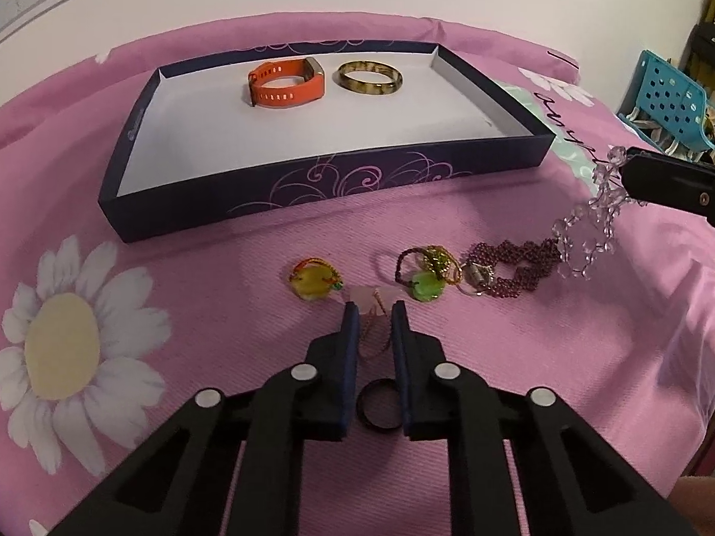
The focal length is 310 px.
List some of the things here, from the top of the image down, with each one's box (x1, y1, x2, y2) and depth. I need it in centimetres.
- orange smart wristband: [248, 57, 325, 108], 22.0 cm
- brown patterned bangle: [335, 61, 403, 95], 25.3 cm
- brown patterned bangle: [466, 239, 561, 298], 16.2 cm

